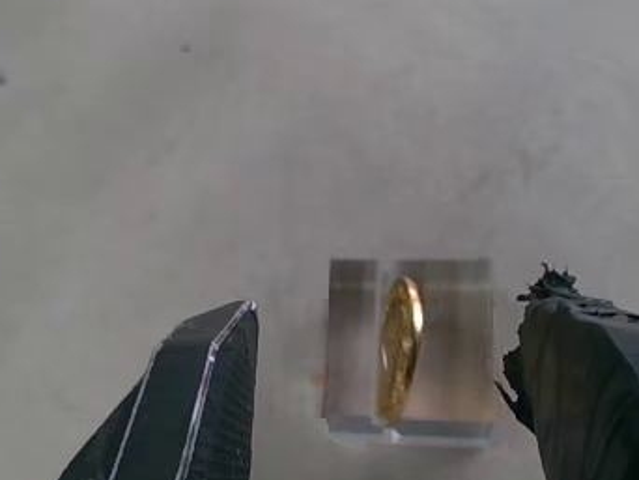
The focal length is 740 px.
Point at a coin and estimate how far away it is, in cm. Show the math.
Position in the image: (398, 344)
Opposite edges: (391, 425), (408, 276)
Span in the image = sqrt((408 - 391)^2 + (425 - 276)^2) = 150 px
Physical span: about 2.5 cm
Depth = focal length * physical span / span in the image = 740 * 2.5 / 150 = 12.3 cm
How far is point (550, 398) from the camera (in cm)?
8.9
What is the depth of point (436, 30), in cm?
17.1
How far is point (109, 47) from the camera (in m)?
0.180
